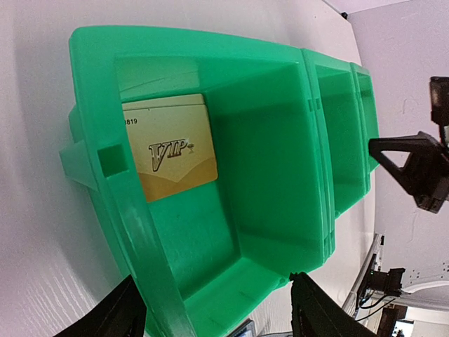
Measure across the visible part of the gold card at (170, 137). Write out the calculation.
True size ≈ 5.9 cm
Endpoints: (162, 98), (182, 191)
Apparent size = √((182 − 162)² + (191 − 98)²) = 95 px
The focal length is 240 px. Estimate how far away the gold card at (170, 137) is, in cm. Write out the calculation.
Depth = focal length × true size ÷ apparent size = 240 × 5.9 ÷ 95 = 14.9 cm
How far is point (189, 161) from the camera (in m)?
0.16
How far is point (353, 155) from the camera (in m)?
0.23
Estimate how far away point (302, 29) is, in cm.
30.3
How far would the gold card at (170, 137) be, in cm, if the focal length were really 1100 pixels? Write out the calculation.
Depth = focal length × true size ÷ apparent size = 1100 × 5.9 ÷ 95 = 68.3 cm
